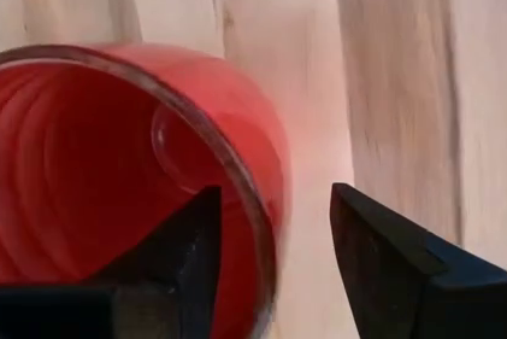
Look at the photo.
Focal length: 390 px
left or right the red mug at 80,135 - Left
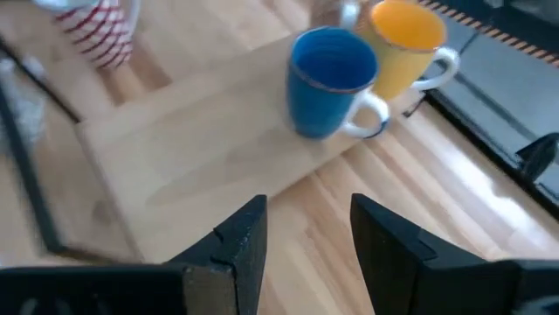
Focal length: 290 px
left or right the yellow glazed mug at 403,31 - Right
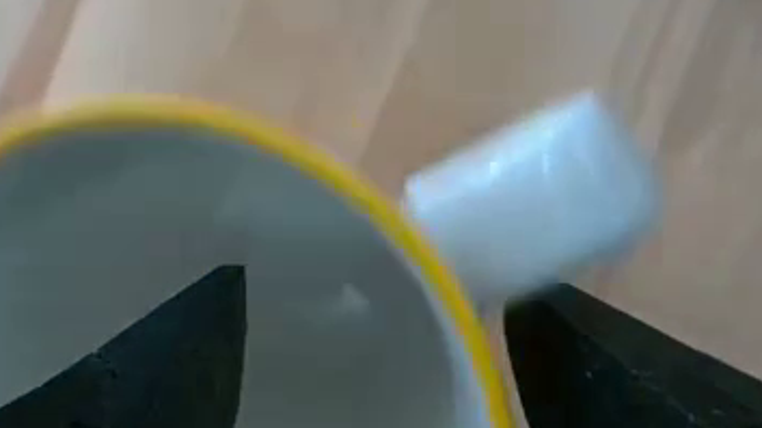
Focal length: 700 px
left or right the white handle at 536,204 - Right
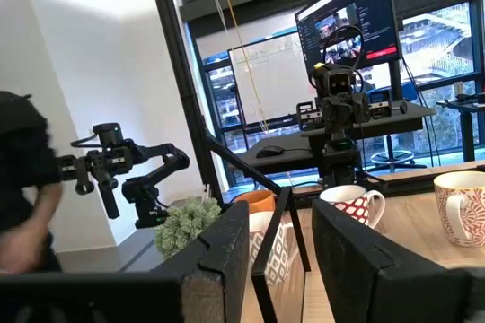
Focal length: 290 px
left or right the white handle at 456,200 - Right
